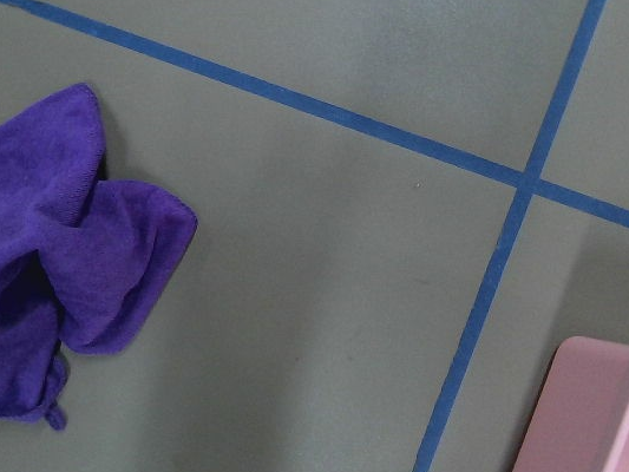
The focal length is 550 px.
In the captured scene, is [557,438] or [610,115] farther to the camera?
[610,115]

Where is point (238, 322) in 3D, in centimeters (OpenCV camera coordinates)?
(-4.7, 5.4, 34.0)

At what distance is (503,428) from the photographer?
0.334 metres

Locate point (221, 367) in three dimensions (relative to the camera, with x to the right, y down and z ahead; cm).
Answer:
(-5.8, 8.2, 34.0)

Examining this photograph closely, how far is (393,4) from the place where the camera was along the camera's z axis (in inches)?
13.44

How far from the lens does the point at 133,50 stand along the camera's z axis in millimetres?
346

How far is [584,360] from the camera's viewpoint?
0.290 m

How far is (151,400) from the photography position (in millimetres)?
341

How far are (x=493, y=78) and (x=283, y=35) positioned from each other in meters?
0.133

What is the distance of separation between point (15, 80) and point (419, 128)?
26.2 centimetres

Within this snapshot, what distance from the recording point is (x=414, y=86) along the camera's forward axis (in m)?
0.340

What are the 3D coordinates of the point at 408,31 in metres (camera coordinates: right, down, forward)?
(0.059, -0.127, 0.341)

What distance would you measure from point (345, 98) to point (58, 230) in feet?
0.604

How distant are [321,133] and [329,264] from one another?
8.2cm

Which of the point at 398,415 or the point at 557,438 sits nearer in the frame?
the point at 557,438

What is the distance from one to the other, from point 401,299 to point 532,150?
4.76 inches

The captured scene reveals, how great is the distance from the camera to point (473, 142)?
0.338 meters

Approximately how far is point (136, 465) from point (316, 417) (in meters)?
0.118

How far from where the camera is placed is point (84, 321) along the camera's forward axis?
31.5 cm

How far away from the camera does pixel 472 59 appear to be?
339 millimetres
